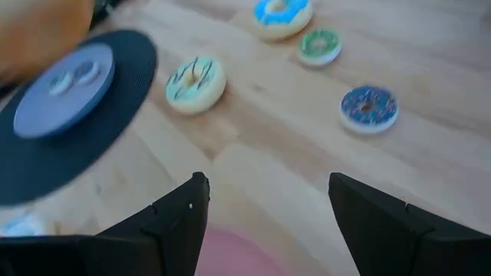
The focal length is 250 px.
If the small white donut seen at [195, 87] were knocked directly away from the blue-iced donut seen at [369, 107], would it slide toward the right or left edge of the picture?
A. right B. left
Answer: B.
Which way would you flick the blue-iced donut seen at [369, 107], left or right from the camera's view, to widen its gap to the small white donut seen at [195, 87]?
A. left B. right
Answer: B.
